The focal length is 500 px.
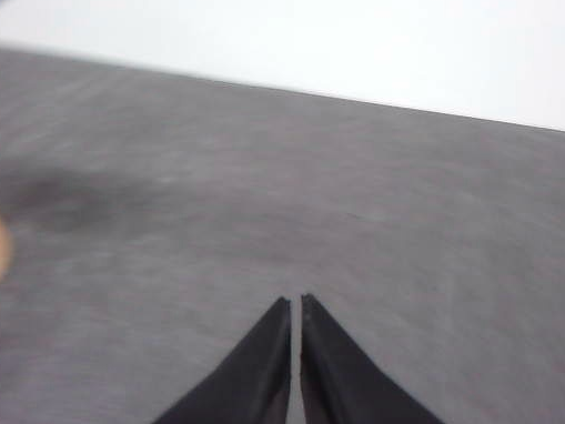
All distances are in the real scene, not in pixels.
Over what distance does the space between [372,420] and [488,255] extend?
1.346 ft

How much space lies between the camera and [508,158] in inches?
24.06

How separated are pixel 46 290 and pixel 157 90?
37.0 cm

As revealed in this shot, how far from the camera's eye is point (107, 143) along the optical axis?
21.24 inches

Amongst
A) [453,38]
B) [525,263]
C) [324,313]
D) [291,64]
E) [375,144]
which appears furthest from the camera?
[291,64]

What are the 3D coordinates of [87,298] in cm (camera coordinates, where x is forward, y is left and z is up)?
(36.2, 13.8, -6.0)

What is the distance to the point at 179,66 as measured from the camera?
72.2cm

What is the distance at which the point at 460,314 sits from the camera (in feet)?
1.259

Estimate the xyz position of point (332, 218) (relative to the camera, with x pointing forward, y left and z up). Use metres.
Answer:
(0.470, -0.047, -0.006)

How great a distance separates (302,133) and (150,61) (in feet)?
0.900

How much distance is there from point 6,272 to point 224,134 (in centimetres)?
28.3

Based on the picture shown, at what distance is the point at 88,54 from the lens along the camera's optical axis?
0.734 meters

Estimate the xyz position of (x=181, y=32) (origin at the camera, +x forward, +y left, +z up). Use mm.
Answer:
(694, 140, 249)

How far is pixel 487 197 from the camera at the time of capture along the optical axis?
1.737ft

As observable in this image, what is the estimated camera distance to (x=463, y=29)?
0.633m

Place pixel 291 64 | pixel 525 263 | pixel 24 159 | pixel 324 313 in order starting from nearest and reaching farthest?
pixel 324 313, pixel 525 263, pixel 24 159, pixel 291 64

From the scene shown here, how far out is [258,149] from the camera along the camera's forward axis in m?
0.564

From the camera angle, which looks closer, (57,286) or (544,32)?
(57,286)

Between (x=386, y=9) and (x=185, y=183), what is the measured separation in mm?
355

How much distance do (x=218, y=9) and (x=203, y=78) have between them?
9.8cm

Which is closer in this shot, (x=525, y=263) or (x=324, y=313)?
(x=324, y=313)

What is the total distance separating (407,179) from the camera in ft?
1.785

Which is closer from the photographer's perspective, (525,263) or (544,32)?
(525,263)
